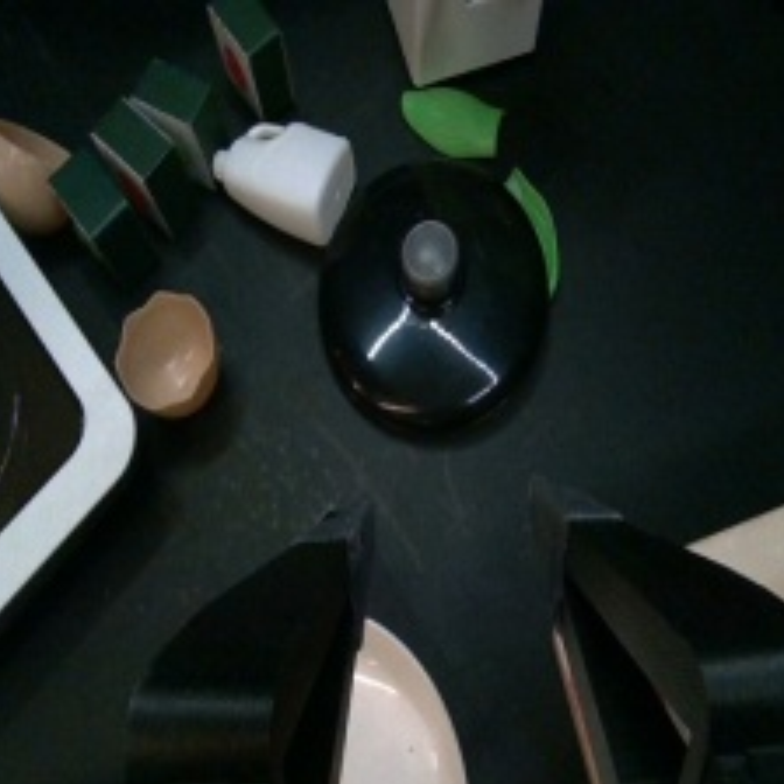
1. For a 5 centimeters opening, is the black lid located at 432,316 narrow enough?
No
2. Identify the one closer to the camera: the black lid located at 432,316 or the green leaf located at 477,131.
The black lid
